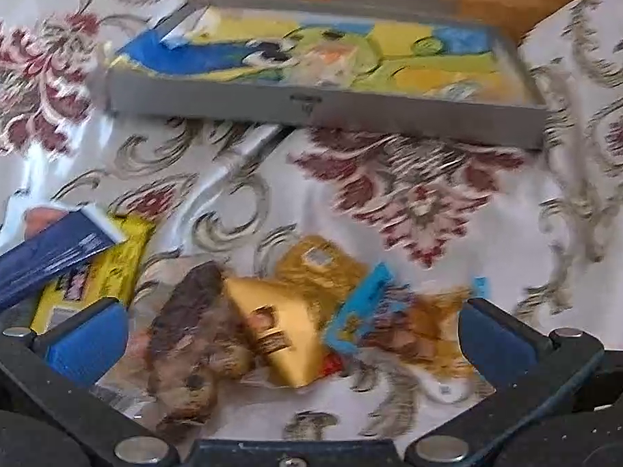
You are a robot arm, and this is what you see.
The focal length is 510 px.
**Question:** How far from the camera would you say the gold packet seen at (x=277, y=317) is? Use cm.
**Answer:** 23.8 centimetres.

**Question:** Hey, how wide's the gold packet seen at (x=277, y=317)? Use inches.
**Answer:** 1.3 inches.

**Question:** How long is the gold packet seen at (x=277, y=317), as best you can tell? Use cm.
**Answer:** 5.6 centimetres.

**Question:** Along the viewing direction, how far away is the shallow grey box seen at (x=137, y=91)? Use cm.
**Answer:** 40.0 centimetres.

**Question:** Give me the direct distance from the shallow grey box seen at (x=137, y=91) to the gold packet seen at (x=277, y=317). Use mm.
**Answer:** 244 millimetres.

